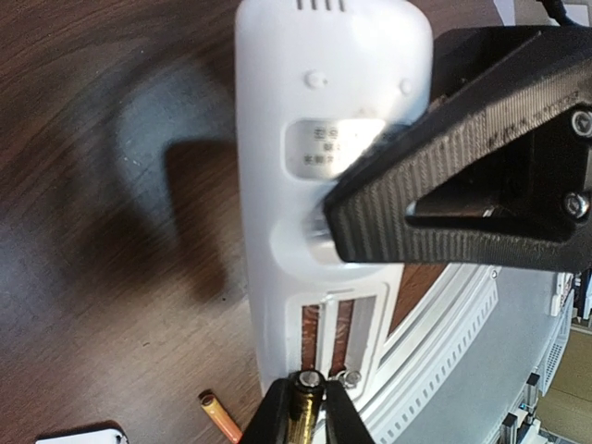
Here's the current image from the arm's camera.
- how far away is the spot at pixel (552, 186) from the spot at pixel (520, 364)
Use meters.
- 0.595 meters
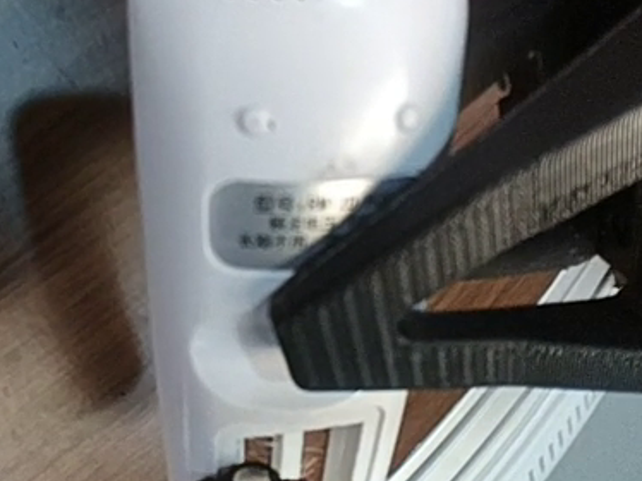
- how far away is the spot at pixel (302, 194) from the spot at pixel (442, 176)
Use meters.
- 0.017 meters
